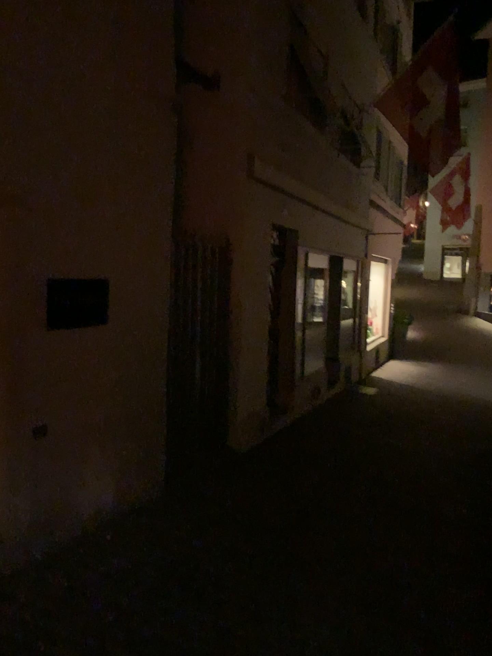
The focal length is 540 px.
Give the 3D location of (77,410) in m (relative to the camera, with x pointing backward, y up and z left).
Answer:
(-3.48, -0.57, 1.07)

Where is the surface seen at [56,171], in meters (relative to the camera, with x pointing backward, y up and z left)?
(-3.12, 0.86, 1.08)

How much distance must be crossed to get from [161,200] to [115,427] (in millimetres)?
1693

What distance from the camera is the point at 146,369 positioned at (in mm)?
4090

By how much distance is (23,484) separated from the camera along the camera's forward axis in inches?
123

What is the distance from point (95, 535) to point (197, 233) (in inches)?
99.5

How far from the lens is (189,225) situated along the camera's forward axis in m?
4.59

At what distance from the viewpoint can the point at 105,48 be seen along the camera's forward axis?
3.38 m

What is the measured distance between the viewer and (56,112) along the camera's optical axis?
3.07 metres

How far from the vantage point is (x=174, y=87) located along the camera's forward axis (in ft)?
13.2

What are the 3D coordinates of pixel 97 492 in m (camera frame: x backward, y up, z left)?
(-3.71, -1.17, 1.01)

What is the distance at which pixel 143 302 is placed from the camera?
3.99 m

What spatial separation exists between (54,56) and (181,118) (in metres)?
1.32

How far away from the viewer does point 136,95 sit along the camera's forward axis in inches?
146

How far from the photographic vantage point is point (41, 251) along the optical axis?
3.09 meters
